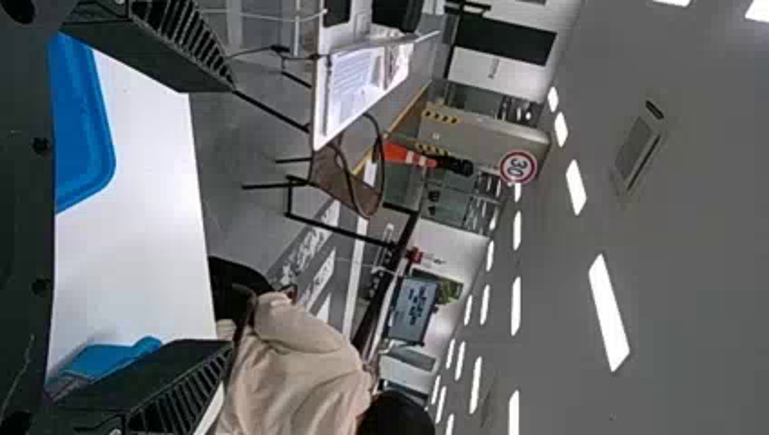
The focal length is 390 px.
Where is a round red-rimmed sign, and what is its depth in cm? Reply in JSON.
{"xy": [519, 162], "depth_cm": 483.1}
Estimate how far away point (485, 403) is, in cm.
673.0
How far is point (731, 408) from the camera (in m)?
2.005
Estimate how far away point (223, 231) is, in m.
2.118
